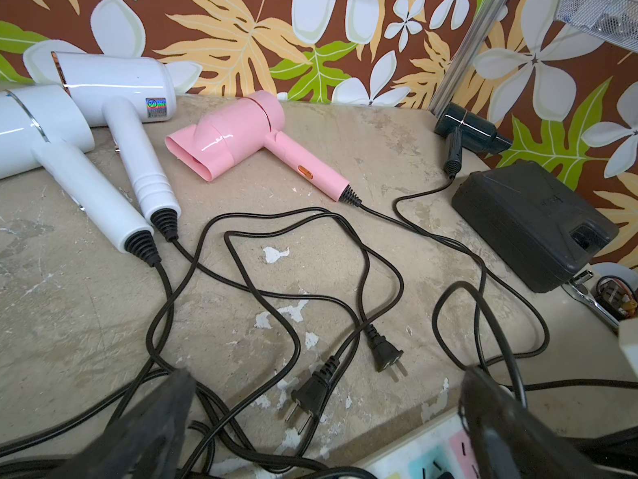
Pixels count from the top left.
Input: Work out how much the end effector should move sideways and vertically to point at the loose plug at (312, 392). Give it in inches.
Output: left: 0.5; down: 4.7
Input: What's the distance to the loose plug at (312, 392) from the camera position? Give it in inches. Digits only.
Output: 8.6
